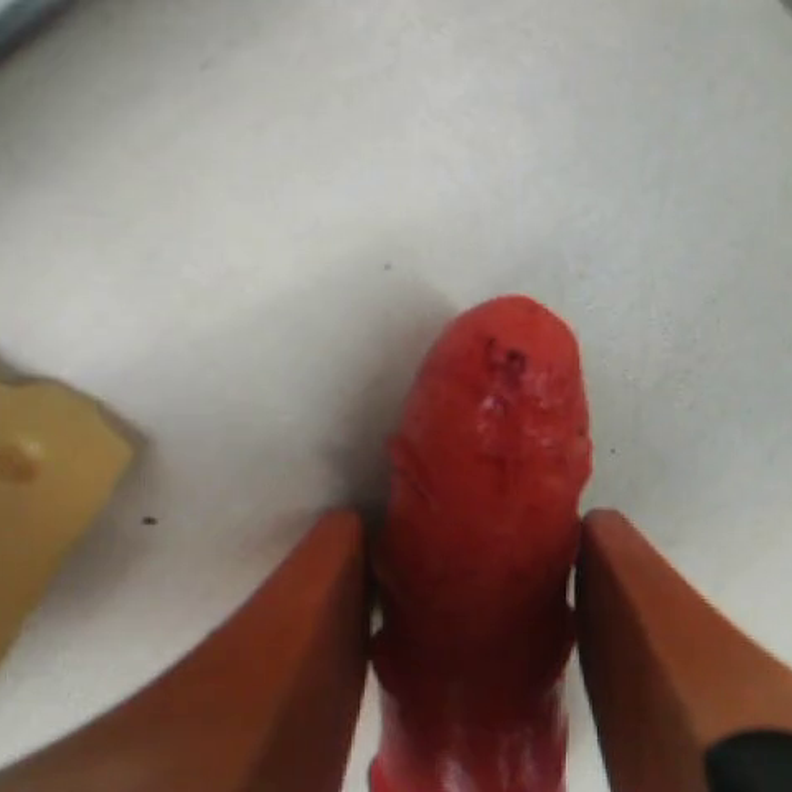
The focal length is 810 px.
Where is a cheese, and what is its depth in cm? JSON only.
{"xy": [2, 479], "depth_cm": 9.5}
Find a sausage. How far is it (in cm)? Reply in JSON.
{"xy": [489, 414], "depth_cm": 9.6}
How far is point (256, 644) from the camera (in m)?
0.081
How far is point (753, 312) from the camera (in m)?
0.134
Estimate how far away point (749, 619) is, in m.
0.145
